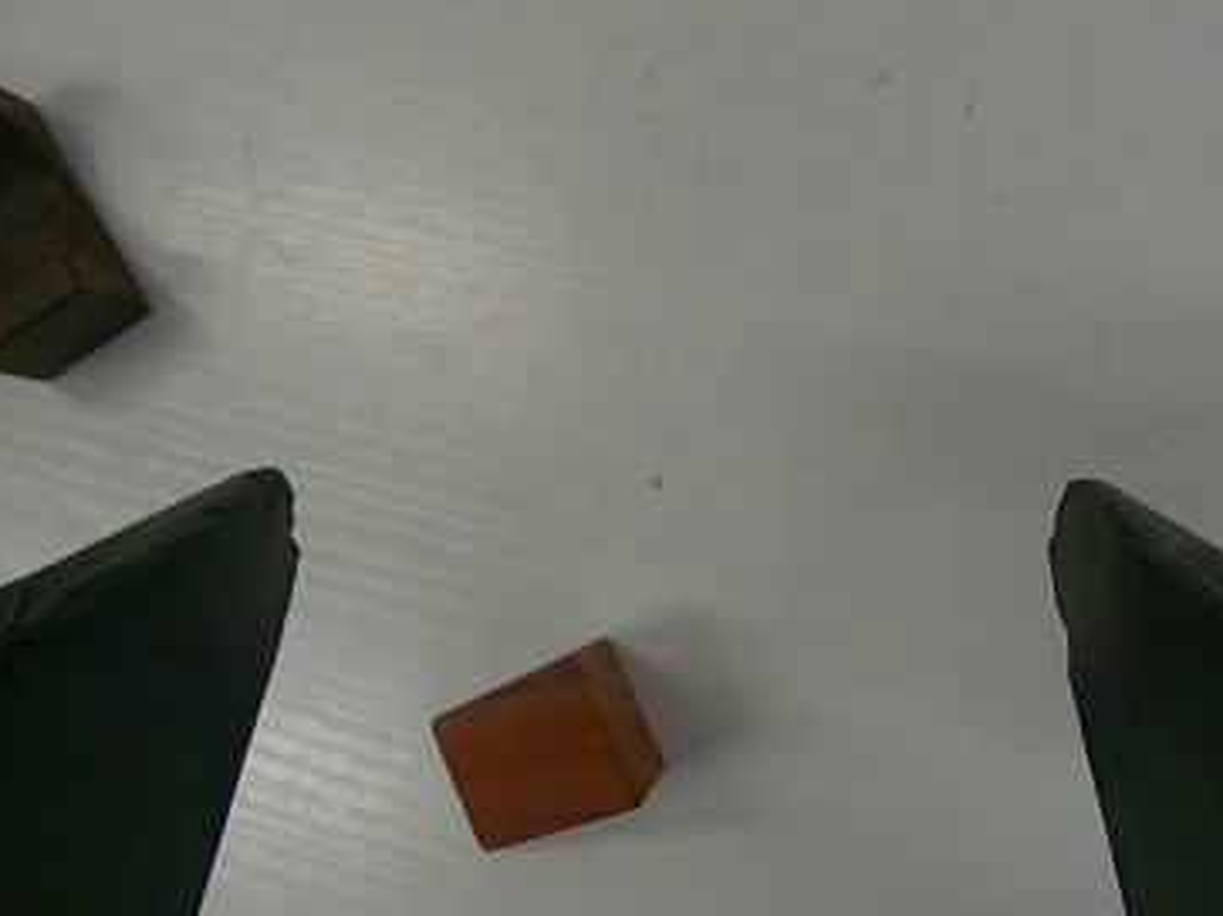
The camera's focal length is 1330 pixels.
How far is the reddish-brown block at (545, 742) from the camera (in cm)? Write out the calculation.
True size ≈ 2.8 cm
Edge pixels: (520, 682), (580, 822)
Apparent size = √((580 - 520)² + (822 - 682)²) = 152 px
Distance from the camera = focal length · true size / apparent size = 1330 · 2.8 / 152 = 24.5 cm
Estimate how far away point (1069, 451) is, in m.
0.275
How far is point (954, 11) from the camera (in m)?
0.289
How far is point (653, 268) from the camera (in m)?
0.287
